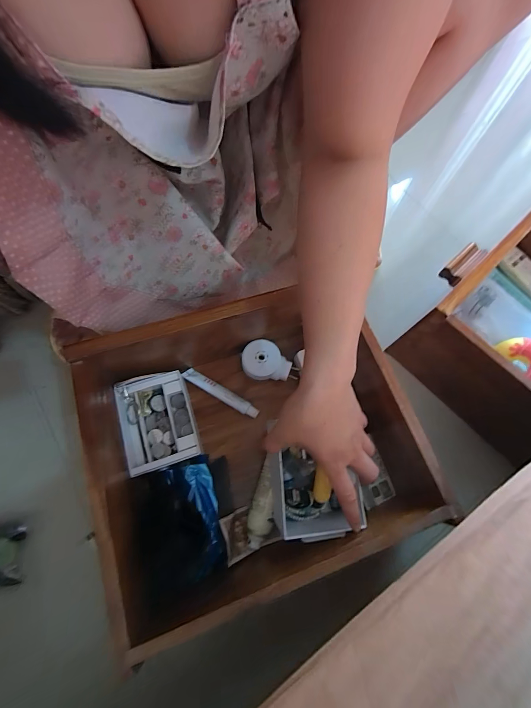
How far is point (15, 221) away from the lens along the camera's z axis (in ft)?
0.693

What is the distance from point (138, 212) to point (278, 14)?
0.205 metres

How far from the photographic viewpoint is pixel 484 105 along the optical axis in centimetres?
144.3

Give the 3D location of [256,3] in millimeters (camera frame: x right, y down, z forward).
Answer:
(-5, -205, 174)

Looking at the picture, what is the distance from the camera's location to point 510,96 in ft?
4.449

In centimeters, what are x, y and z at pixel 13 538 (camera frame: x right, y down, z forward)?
(-30.7, 22.6, 36.3)

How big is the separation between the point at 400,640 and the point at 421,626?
1.6 cm

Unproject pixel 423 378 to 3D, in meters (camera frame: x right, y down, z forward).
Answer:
(0.258, 0.040, 0.486)

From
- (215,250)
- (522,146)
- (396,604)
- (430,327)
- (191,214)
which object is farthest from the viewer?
(522,146)

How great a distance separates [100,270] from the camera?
1.039 feet

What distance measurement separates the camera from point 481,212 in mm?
1577

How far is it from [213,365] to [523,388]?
403mm

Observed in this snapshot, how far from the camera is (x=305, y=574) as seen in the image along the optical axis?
0.916 ft

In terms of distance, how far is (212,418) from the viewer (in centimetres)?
42.9

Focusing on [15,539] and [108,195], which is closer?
[108,195]

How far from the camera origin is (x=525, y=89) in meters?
1.306

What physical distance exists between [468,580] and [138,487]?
34.5 cm

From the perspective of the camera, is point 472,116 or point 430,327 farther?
point 472,116

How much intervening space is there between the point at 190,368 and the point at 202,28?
0.355 metres

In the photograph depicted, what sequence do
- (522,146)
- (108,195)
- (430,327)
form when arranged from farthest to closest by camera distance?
(522,146)
(430,327)
(108,195)

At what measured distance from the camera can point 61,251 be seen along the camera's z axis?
25.6cm

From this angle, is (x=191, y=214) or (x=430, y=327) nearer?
(x=191, y=214)

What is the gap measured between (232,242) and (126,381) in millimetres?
227
